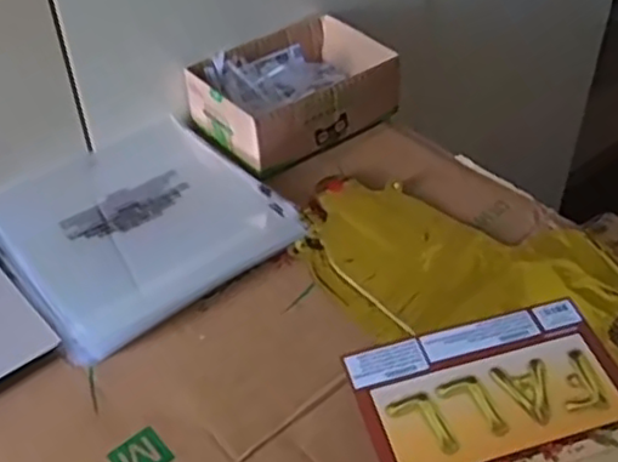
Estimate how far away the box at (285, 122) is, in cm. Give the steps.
Endpoints: (201, 131), (394, 51)
Actual span ~ 21.2 cm
Span in pixels = sqrt((394 - 201)**2 + (131 - 51)**2) = 209 px
Focal length ~ 760 px
Distance from the camera = focal length * actual span / span in pixels = 760 * 21.2 / 209 = 77.1 cm
